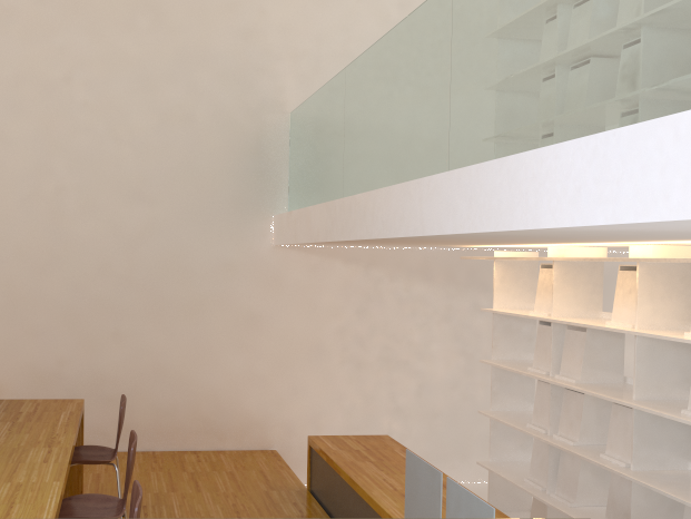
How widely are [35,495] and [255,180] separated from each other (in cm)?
426

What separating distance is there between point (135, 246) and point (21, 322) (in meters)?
0.99

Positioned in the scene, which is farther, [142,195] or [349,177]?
[142,195]

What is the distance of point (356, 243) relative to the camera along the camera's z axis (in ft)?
19.3

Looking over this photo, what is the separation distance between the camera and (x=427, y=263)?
25.2 ft

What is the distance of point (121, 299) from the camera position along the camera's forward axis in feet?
23.5

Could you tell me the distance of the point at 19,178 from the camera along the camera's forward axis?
275 inches

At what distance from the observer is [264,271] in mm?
7396

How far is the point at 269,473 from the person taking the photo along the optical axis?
6583mm

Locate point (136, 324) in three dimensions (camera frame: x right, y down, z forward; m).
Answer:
(-1.55, 0.48, 7.18)

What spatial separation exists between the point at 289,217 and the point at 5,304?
219cm

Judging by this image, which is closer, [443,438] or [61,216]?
[61,216]

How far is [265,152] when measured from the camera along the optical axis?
7.39 metres

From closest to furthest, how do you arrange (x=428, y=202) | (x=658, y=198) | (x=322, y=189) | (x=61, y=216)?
1. (x=658, y=198)
2. (x=428, y=202)
3. (x=322, y=189)
4. (x=61, y=216)

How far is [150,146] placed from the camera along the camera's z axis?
23.6ft

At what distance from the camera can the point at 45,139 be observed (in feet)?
23.1

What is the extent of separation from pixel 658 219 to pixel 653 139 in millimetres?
176

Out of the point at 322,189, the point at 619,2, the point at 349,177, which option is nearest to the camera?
the point at 619,2

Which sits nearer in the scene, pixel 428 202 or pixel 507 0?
pixel 507 0

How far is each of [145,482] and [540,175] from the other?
4.21 metres

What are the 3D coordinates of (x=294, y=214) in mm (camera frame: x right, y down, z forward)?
(-341, -298, 6539)

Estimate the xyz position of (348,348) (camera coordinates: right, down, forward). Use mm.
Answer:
(23, 677, 7548)

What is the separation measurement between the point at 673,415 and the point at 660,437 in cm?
53
